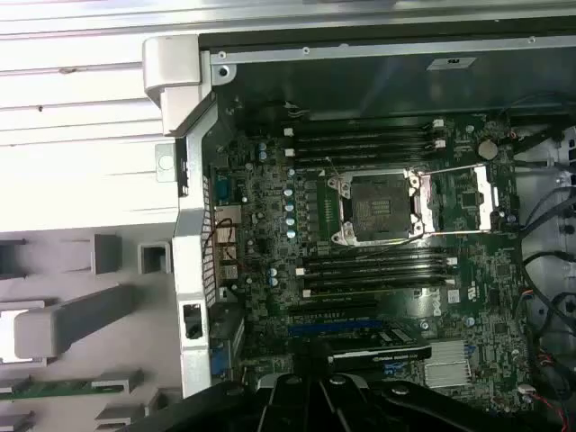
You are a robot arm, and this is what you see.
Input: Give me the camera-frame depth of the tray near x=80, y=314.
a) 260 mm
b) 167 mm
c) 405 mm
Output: a) 260 mm
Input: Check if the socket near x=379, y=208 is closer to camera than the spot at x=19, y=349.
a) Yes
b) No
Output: b) No
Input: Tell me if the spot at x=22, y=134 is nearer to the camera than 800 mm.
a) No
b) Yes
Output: b) Yes
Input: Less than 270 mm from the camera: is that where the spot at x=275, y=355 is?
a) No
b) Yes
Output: a) No
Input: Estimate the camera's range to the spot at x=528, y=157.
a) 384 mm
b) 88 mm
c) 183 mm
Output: a) 384 mm
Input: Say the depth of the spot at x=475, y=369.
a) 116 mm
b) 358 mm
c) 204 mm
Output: b) 358 mm
